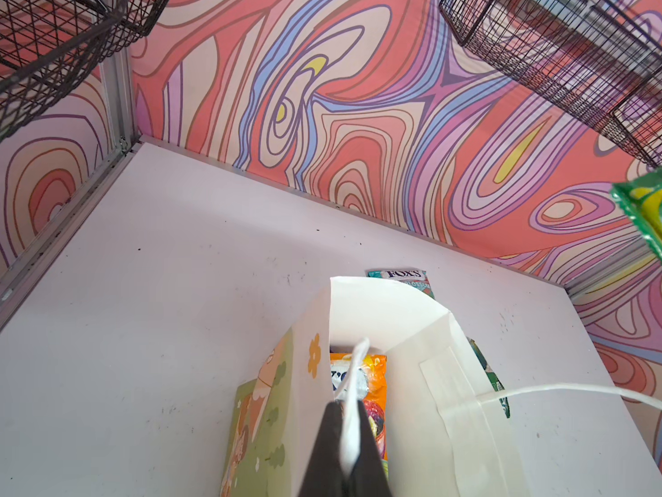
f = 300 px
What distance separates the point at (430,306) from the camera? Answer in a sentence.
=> The scene depth at the point at (430,306) is 0.246 m.
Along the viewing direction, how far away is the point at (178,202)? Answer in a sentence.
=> The image puts the point at (178,202) at a depth of 0.527 m.
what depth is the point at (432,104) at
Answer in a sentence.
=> By my estimate, the point at (432,104) is 0.559 m from the camera.
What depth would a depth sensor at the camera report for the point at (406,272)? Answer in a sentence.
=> The point at (406,272) has a depth from the camera of 0.593 m.
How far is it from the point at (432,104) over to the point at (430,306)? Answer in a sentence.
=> The point at (432,104) and the point at (430,306) are 0.444 m apart.
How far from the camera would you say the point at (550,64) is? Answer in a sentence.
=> The distance between the lens and the point at (550,64) is 0.480 m.
